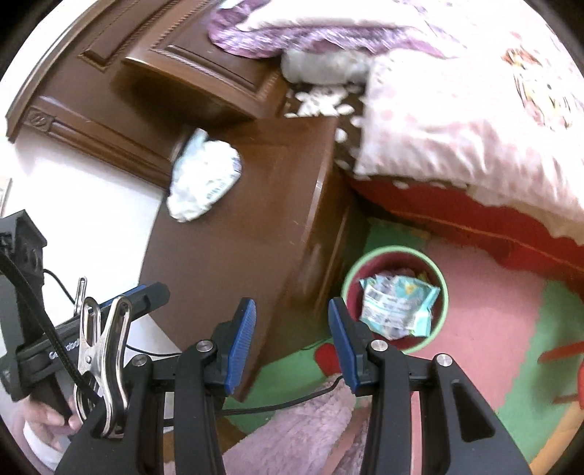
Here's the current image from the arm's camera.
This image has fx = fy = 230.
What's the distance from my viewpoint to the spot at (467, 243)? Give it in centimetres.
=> 56.0
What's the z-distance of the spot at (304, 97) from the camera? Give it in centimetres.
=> 42.4
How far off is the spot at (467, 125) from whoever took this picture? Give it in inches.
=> 8.5
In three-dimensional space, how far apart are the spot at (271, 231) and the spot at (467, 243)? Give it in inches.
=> 25.4
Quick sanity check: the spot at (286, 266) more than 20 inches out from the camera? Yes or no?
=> No
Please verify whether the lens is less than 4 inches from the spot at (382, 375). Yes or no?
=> Yes
